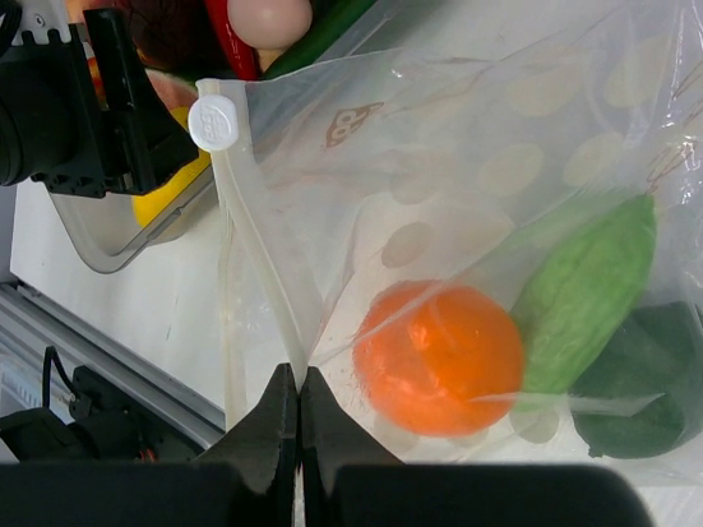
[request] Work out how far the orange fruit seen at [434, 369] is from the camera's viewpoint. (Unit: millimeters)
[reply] 229mm
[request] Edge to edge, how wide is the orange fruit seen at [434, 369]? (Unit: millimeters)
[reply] 81mm
